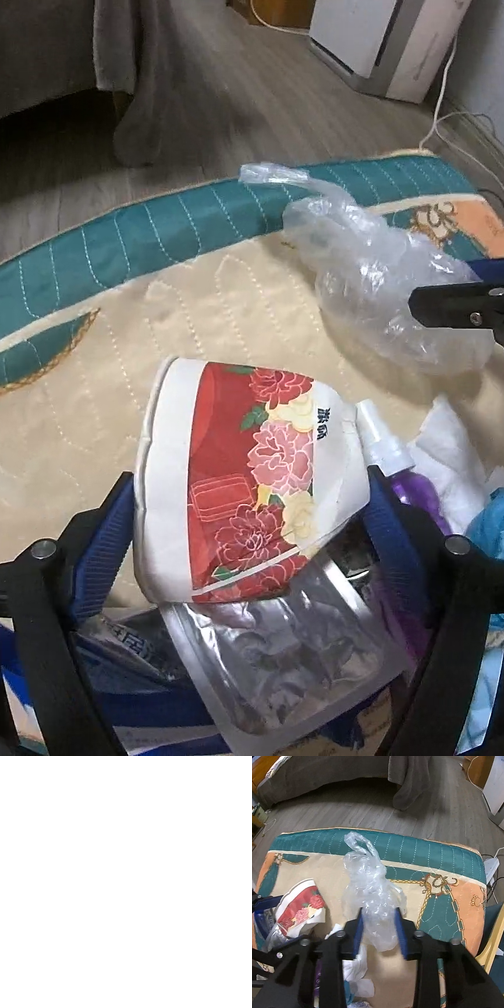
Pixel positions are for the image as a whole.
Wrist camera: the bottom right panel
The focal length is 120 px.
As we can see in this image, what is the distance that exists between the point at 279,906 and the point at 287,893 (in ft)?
0.09

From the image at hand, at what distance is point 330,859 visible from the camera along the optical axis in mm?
177

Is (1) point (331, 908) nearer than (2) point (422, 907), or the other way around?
(2) point (422, 907)

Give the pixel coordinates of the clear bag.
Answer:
(368,880)

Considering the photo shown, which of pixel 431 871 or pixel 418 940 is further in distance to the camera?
pixel 431 871

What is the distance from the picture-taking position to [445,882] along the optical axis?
139 millimetres

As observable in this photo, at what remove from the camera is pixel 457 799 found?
0.49m

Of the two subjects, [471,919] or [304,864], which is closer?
[471,919]

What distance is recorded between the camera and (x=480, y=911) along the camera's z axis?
0.12 meters

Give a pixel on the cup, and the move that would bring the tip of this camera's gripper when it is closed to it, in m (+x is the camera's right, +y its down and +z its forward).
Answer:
[302, 909], offset (-0.110, 0.001, 0.011)

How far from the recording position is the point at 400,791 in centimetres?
41.4

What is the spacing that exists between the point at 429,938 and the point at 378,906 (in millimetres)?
61

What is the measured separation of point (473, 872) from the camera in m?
0.14

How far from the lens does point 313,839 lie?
0.19 m

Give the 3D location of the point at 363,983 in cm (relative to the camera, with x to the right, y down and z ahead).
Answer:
(-2.0, 14.0, 11.8)

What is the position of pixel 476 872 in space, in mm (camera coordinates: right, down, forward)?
(149, -14, 136)

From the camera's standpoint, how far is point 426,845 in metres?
0.15

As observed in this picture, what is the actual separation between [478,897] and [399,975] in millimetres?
156

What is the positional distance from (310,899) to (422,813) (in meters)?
0.57
